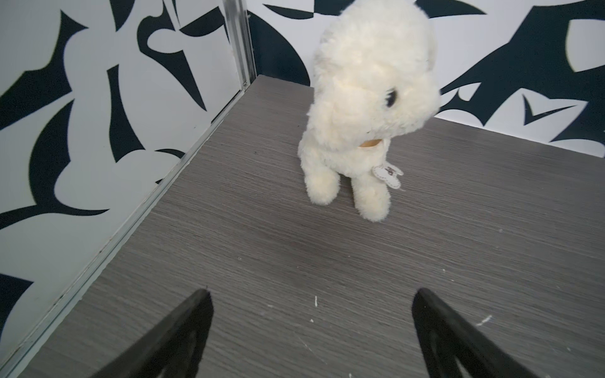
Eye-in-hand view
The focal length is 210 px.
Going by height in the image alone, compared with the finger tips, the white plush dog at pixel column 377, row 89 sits higher.
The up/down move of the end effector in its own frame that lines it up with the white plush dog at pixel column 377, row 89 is 7.4 cm up.
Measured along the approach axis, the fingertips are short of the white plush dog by 10.6 cm.
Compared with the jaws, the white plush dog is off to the right.
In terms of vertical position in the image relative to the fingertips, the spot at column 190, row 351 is further down.
